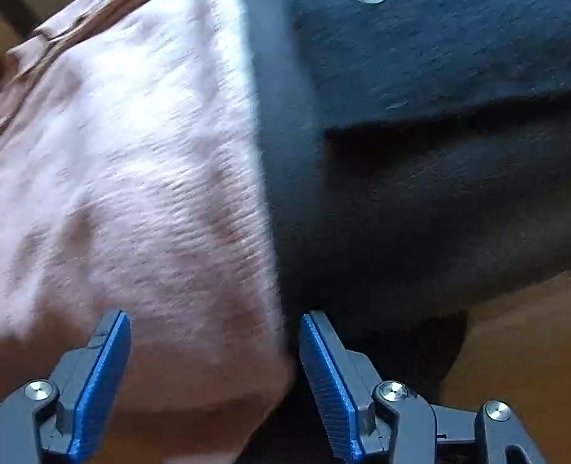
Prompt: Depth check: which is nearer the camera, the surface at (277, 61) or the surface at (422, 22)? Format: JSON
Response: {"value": "surface at (422, 22)"}

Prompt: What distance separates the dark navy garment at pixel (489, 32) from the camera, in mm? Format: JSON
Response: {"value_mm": 102}

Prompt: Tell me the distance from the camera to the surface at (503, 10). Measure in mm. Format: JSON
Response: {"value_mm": 101}

